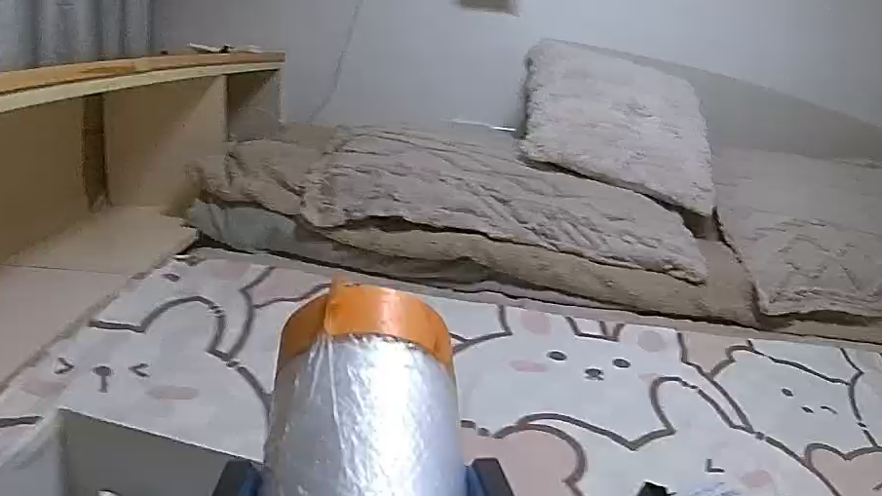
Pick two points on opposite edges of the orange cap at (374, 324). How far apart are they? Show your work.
Actual size ≈ 3.5 cm
Opposite edges: (288, 321), (447, 328)
Size in the image = √((447 − 288)² + (328 − 321)²) = 159 px
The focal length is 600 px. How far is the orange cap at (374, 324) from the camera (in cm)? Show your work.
Depth = focal length × actual size / size in the image = 600 × 3.5 / 159 = 13.2 cm
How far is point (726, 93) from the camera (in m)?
1.102
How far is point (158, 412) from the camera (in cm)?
54.5
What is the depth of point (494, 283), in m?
0.907
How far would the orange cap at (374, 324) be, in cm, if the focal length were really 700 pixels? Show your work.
Depth = focal length × actual size / size in the image = 700 × 3.5 / 159 = 15.4 cm
